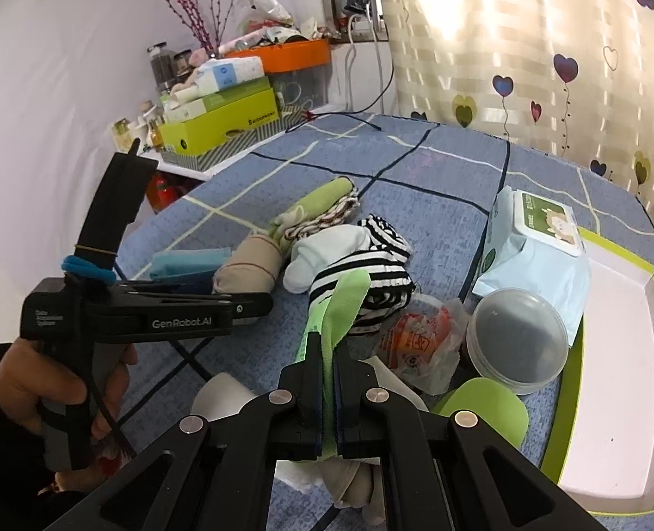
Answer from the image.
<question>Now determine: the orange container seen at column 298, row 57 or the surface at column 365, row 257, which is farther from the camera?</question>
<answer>I'd go with the orange container seen at column 298, row 57.</answer>
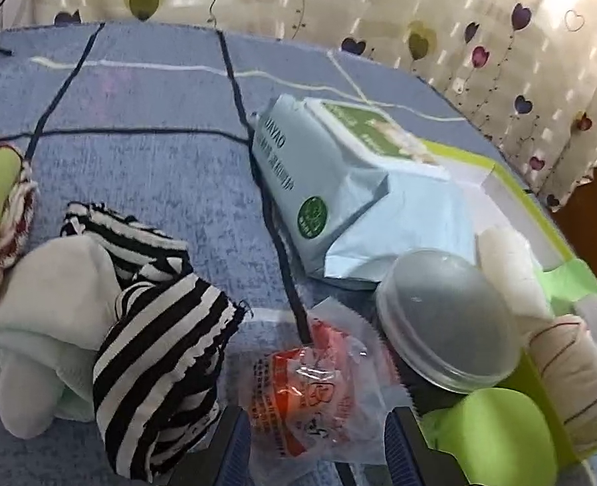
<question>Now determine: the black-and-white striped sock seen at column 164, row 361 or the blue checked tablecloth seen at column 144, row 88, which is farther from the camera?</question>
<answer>I'd go with the blue checked tablecloth.</answer>
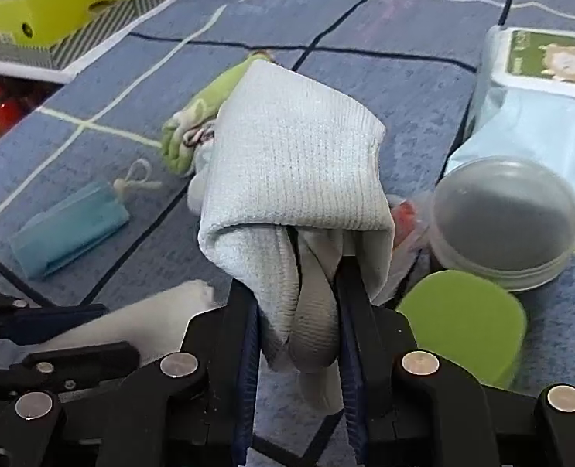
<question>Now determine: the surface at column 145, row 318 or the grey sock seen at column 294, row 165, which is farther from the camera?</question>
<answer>I'd go with the surface at column 145, row 318.</answer>
